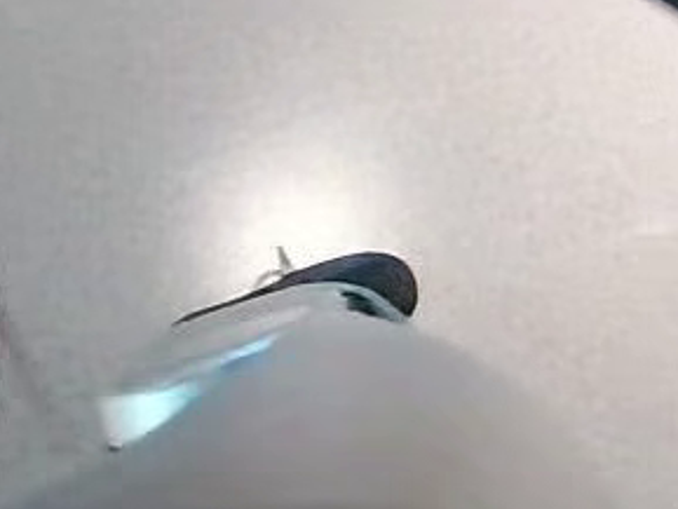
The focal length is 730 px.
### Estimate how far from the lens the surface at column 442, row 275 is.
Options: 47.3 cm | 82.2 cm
47.3 cm

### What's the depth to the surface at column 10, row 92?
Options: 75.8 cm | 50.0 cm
50.0 cm

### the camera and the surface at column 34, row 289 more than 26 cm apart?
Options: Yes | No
Yes

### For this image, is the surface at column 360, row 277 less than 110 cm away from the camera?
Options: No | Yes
Yes

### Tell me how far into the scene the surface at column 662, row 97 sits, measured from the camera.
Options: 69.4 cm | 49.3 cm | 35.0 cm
49.3 cm

